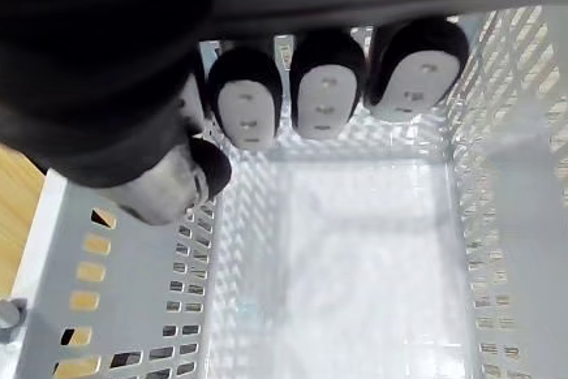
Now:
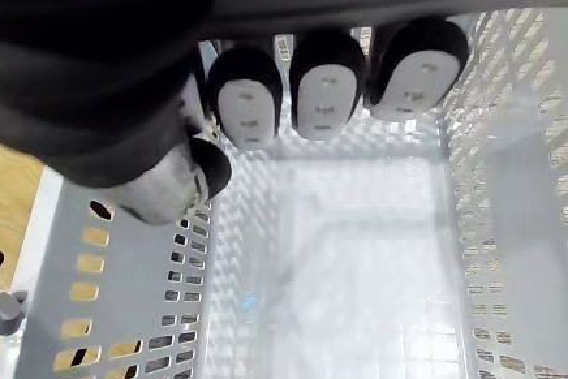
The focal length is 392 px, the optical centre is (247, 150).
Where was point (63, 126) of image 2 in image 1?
on the gripper
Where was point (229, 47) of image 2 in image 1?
on the gripper
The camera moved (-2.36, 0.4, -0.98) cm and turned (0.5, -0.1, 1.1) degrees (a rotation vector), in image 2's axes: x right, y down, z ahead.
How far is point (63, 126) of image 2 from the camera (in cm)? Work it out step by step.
Match in image 1: it moves with the camera, so can't triangulate
Estimated depth ≈ 6.0 cm
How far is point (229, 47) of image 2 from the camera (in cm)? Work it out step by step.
Match in image 1: it moves with the camera, so can't triangulate
Estimated depth ≈ 7.9 cm
